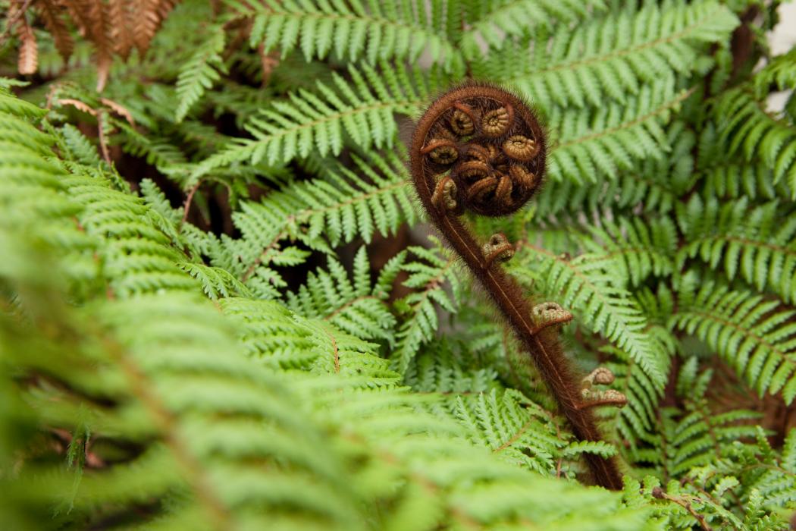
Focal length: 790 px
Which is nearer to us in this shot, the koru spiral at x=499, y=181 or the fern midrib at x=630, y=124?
koru spiral
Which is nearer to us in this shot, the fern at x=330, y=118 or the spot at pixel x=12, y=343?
spot at pixel x=12, y=343
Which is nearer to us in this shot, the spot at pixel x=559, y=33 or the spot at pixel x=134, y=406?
spot at pixel x=134, y=406
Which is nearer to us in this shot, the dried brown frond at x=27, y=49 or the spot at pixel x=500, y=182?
spot at pixel x=500, y=182
